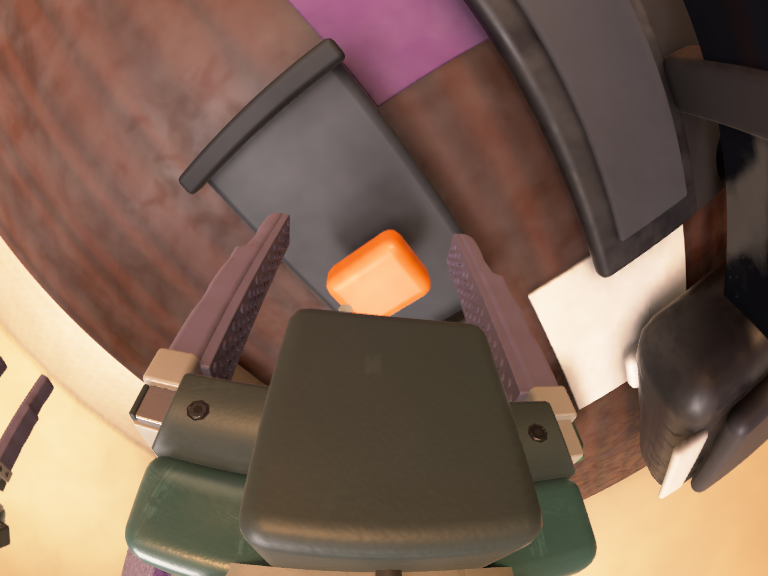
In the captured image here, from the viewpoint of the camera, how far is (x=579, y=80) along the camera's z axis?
166mm

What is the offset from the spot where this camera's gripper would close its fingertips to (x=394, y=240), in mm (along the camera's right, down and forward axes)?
(13, -2, 23)

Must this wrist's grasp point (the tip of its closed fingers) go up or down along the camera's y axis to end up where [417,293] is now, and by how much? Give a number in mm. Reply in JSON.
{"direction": "down", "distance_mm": 28}

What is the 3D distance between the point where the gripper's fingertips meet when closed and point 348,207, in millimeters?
59

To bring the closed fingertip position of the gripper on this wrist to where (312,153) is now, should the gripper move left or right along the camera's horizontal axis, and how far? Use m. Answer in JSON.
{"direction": "left", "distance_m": 0.038}

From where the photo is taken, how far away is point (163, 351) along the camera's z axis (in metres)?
0.07

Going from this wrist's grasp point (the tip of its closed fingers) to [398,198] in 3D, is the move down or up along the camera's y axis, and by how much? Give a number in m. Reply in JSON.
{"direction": "up", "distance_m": 0.033}

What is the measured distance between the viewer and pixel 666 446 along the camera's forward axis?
302 millimetres

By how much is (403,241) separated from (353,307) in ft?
0.17

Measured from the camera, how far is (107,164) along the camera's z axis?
20.9cm

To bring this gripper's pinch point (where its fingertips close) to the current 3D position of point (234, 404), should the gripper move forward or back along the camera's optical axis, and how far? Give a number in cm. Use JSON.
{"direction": "back", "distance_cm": 11.0}

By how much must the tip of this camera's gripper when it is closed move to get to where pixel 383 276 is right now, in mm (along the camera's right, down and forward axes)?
(6, 18, 28)

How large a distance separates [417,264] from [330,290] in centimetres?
5.4

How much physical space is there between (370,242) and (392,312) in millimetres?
46

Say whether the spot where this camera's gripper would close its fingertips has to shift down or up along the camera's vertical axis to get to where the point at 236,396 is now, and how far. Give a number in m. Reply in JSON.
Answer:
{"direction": "down", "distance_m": 0.046}

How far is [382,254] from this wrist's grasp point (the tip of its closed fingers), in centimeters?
2.3

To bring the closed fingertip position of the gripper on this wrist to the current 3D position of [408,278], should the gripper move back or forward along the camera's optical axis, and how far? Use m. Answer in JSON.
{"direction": "forward", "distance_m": 0.030}

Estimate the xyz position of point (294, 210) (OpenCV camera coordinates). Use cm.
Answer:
(-5.9, -5.1, 21.5)

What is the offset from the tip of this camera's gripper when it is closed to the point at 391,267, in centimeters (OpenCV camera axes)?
(1.1, 1.3, 2.5)

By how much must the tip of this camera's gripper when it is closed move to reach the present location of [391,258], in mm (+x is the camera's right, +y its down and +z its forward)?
(11, 9, 22)
